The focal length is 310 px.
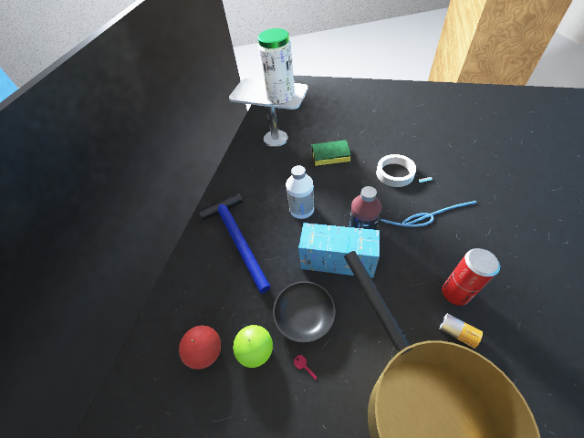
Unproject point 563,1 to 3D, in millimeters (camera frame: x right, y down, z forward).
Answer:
(1006, -806, 1137)

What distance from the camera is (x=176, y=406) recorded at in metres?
0.535

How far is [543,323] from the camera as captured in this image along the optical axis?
56.6 centimetres

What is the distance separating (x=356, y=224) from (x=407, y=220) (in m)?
0.148

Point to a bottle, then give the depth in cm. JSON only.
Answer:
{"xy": [300, 193], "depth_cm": 68.1}

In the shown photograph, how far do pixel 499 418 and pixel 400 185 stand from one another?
0.505 metres

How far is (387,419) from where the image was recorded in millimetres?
496

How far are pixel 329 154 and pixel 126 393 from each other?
2.301 feet

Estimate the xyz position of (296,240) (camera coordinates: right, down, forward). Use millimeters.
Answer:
(10, 50, 719)

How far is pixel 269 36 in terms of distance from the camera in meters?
0.675

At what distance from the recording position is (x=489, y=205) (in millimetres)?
732

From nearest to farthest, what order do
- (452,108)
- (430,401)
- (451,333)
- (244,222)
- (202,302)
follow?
(430,401) → (451,333) → (202,302) → (244,222) → (452,108)

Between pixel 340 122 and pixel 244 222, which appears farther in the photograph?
pixel 340 122

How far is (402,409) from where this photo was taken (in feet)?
1.647

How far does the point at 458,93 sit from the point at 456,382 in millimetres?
885

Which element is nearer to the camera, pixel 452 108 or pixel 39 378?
pixel 39 378

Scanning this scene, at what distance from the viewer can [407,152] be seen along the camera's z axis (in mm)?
862

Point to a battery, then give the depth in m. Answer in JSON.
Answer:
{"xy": [461, 330], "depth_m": 0.541}

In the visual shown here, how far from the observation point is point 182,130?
912mm

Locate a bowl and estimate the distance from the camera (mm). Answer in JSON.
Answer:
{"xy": [304, 311], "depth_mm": 613}
